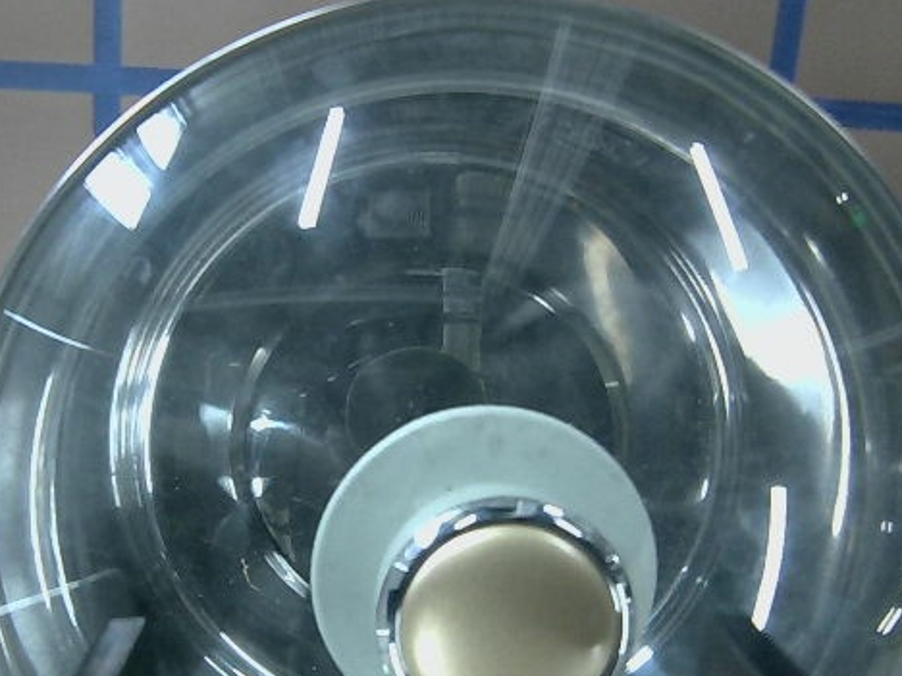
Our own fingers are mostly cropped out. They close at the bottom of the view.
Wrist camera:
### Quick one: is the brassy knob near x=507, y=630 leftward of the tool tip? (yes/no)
no

